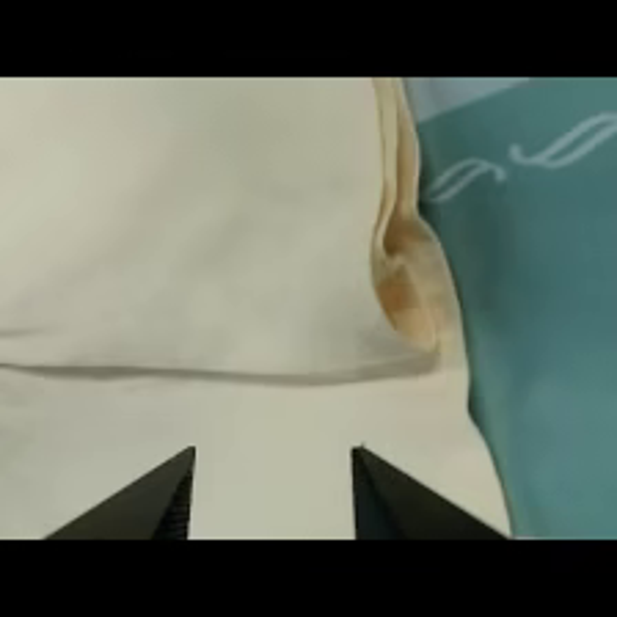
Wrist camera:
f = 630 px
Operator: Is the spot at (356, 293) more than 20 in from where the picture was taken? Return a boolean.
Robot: false
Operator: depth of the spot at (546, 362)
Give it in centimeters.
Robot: 18.3 cm
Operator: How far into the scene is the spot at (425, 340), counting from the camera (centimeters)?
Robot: 20.8 cm
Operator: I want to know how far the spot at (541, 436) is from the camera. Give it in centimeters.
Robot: 19.3 cm
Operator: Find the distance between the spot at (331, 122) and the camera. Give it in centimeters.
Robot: 20.3 cm
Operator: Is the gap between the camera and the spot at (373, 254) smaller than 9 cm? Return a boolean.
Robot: false
